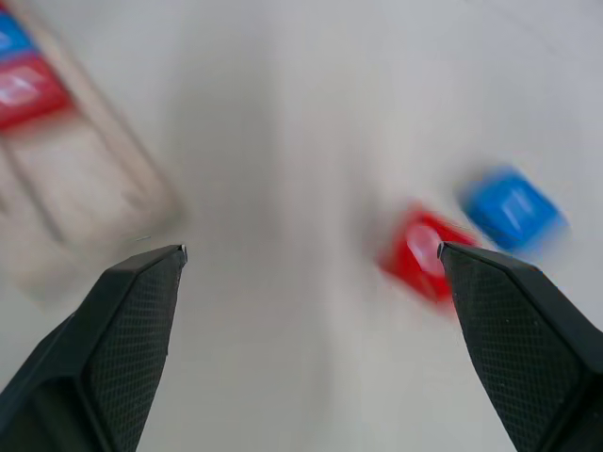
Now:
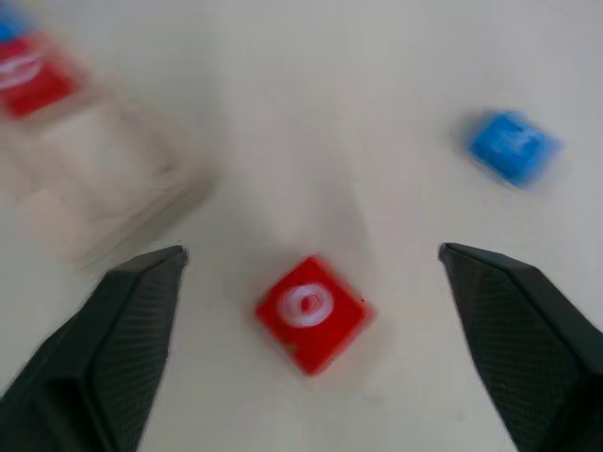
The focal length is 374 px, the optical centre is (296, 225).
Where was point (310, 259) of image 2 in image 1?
moved
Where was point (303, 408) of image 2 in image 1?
out of view
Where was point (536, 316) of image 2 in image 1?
on the gripper
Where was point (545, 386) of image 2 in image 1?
on the gripper
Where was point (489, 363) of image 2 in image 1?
on the gripper
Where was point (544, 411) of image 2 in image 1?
on the gripper
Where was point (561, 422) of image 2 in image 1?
on the gripper
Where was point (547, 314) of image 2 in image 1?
on the gripper
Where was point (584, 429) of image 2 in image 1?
on the gripper
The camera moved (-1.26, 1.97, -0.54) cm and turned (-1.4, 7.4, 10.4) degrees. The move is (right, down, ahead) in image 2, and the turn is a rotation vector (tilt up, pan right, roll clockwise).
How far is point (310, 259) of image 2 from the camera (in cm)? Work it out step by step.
In image 1: it moved, so can't triangulate
Depth ≈ 14.3 cm
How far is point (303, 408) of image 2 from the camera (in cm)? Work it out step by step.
In image 1: out of view, so can't triangulate
Depth ≈ 12.7 cm
